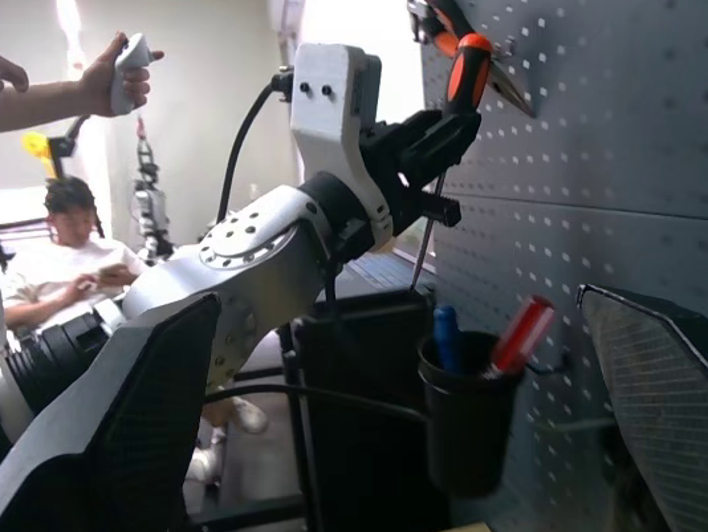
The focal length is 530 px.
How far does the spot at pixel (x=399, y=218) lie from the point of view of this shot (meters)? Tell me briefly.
The depth is 0.303 metres.
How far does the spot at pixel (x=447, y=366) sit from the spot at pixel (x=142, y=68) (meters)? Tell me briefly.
They're about 0.720 metres apart.
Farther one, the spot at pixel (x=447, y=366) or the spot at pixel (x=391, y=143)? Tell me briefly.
The spot at pixel (x=447, y=366) is the more distant one.
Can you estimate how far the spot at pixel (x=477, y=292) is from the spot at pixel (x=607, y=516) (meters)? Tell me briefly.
Just about 0.243 metres.
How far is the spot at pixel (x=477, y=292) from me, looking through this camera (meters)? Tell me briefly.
About 0.548 metres.
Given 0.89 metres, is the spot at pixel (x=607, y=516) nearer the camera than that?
Yes
